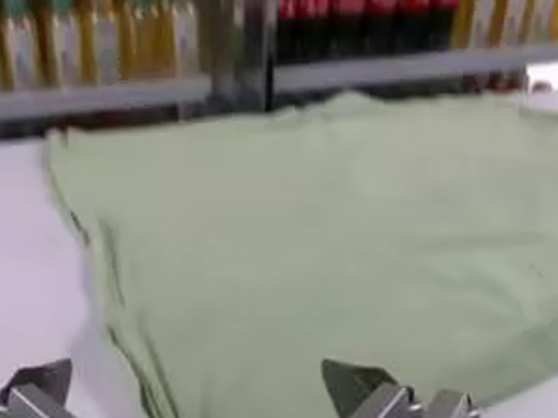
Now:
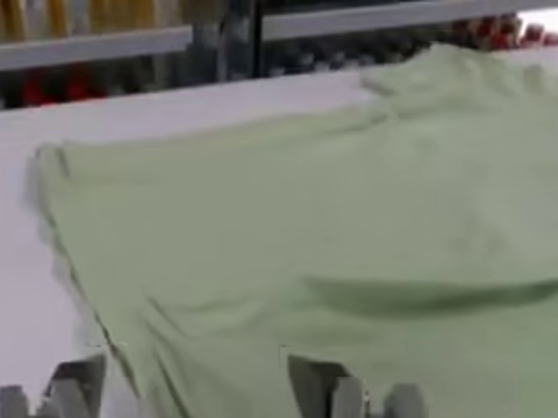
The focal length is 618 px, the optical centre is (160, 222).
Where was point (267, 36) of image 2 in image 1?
[279, 88]
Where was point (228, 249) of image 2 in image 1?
[213, 243]
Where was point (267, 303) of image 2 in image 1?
[239, 280]
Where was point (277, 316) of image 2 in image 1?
[245, 289]
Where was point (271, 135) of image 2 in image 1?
[261, 161]
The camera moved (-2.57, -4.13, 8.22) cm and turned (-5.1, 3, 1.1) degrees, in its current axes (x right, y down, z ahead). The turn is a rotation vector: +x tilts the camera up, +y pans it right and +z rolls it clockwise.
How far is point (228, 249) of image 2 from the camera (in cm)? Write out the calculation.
Same point in image 1: (213, 243)
Lens distortion: small
Corrected for the turn = (213, 243) rotated by (5.1, -3, -1.1) degrees = (180, 187)
Shift in y = 187 - 249 = -62 px
Pixels from centre = 187 - 222 = -35 px
Depth = (focal length × move down - pixels from centre × move ahead) / shift = (618 × (-4.13) - (-35) × 8.22) / (-62) = (-2552.34 - (-287.7)) / (-62) = -2264.64 / (-62) = 36.5 cm
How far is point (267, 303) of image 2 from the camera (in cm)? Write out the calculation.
Same point in image 1: (239, 280)
Lens distortion: small
Corrected for the turn = (239, 280) rotated by (5.1, -3, -1.1) degrees = (207, 223)
Shift in y = 223 - 303 = -80 px
Pixels from centre = 223 - 222 = 1 px
Depth = (focal length × move down - pixels from centre × move ahead) / shift = (618 × (-4.13) - 1 × 8.22) / (-80) = (-2552.34 - 8.22) / (-80) = -2560.56 / (-80) = 32.0 cm
